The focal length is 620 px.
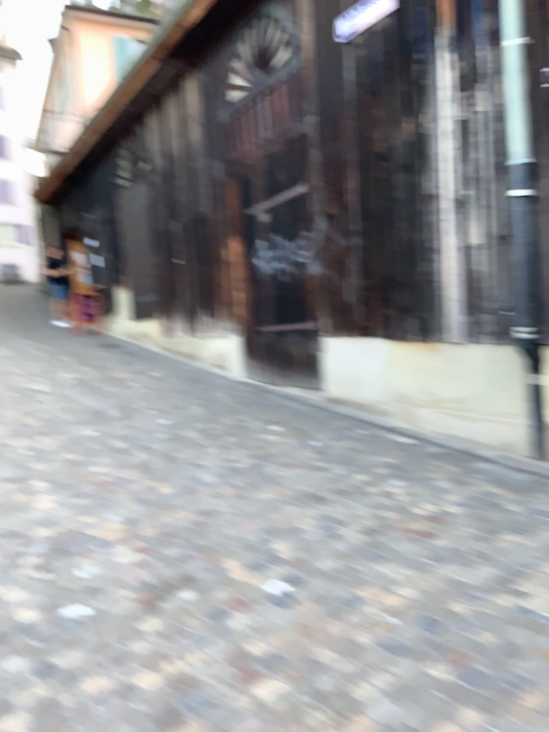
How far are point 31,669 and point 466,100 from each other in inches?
170

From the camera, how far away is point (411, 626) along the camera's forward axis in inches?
92.9

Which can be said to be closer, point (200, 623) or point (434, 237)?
point (200, 623)

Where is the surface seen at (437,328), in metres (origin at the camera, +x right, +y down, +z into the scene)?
(1.28, -0.23, 4.82)

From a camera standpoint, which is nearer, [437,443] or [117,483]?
[117,483]

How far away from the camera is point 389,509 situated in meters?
3.52

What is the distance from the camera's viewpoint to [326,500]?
12.1ft

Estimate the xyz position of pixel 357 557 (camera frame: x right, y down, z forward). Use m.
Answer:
(0.40, 0.95, 2.94)

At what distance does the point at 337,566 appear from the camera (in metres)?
2.86

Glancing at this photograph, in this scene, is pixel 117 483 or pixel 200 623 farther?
pixel 117 483

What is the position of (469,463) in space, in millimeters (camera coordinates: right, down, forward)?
(1360, 732, 4281)

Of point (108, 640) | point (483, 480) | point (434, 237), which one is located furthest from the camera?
point (434, 237)

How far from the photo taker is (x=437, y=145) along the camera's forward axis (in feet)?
15.4

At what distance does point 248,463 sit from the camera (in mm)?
4484

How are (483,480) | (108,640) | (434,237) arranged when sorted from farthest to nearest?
(434,237) > (483,480) > (108,640)

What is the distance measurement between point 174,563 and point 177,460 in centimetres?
163

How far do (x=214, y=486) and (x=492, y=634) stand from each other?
2102mm

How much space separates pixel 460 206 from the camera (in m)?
4.54

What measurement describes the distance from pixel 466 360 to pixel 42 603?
334cm

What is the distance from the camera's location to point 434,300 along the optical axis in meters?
4.82

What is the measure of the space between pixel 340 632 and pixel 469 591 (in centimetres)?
63

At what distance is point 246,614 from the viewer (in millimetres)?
2490

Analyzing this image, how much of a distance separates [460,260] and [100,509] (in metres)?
3.05
